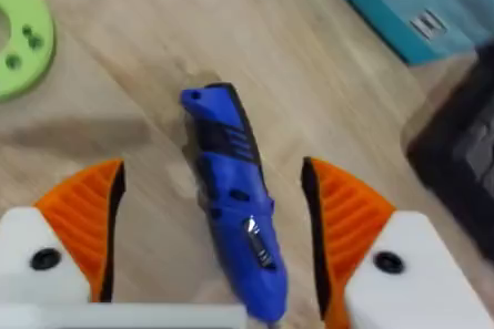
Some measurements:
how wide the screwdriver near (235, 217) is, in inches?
2.1in or so.

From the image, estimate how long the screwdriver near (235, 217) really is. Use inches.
around 8.1in

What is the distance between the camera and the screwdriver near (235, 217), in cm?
Roughly 31.5cm.

